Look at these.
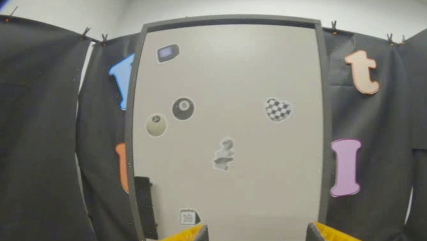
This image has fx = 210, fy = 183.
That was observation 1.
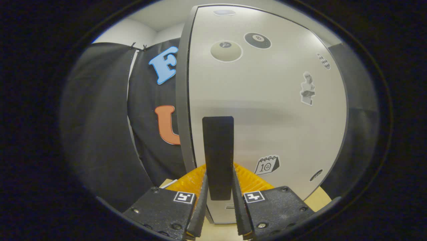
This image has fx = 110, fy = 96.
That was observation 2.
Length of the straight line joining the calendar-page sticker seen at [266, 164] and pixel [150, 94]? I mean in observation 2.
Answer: 81.4 cm.
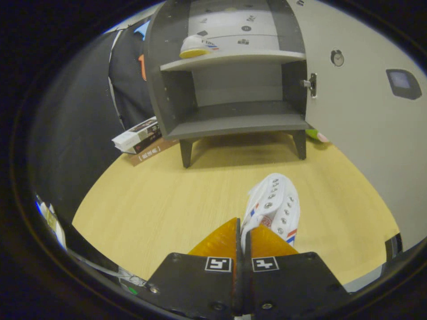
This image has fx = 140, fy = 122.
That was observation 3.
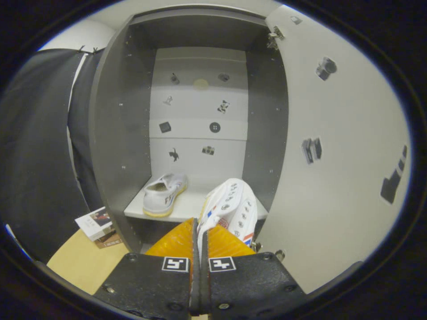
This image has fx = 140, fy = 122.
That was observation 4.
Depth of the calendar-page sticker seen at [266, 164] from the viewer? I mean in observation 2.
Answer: 16.1 cm.
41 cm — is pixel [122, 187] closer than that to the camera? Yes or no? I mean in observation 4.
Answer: Yes.
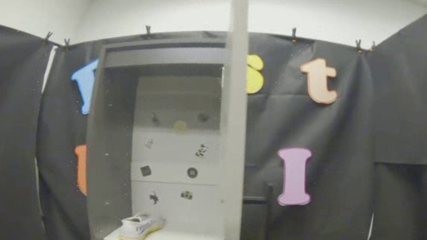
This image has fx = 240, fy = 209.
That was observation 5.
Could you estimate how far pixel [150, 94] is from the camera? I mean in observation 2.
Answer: 65.1 cm.
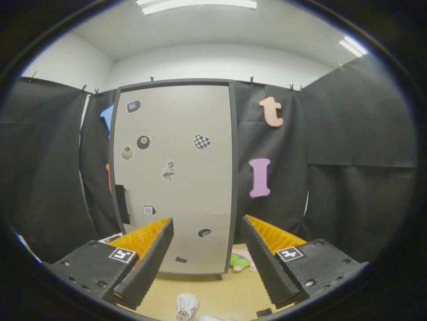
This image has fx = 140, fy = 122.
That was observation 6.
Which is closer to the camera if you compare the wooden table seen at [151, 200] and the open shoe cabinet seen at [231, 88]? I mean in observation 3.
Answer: The wooden table.
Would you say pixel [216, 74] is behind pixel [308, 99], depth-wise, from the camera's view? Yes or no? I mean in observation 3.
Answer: Yes.
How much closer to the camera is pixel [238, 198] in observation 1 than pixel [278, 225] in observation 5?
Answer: 67.0 cm.
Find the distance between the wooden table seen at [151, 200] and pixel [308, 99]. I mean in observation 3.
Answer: 47.5 cm.
